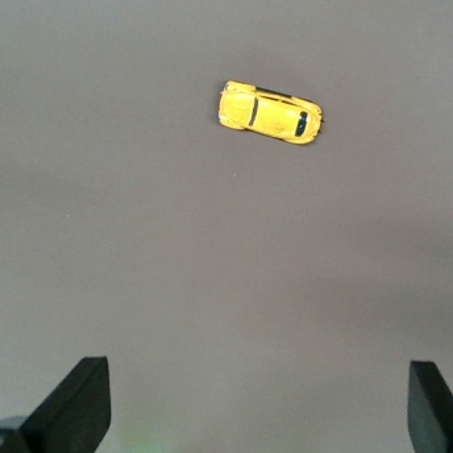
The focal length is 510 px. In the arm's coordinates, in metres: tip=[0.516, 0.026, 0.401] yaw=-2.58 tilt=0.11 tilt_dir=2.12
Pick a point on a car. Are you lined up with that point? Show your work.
Car: pixel (270, 112)
Spot straight below the gripper: (283, 158)
Gap right in the image: about -0.011 m
Gap up in the image: about 0.053 m
Image right, in the arm's axes = (cos(yaw), sin(yaw)) = (cos(-2.58), sin(-2.58)) = (-0.846, -0.533)
Image up, in the arm's axes = (-sin(yaw), cos(yaw)) = (0.533, -0.846)
Move = gap right * image right + gap up * image up = -0.011 * (-0.846, -0.533) + 0.053 * (0.533, -0.846) = (0.038, -0.039) m
Target = tip + move = (0.516, 0.026) + (0.038, -0.039) = (0.554, -0.013) m
Distance to move = sqrt(0.038^2 + (-0.039)^2) = 0.054 m
Lined up (within 0.02 m)? 0.054 >= 0.02, so no
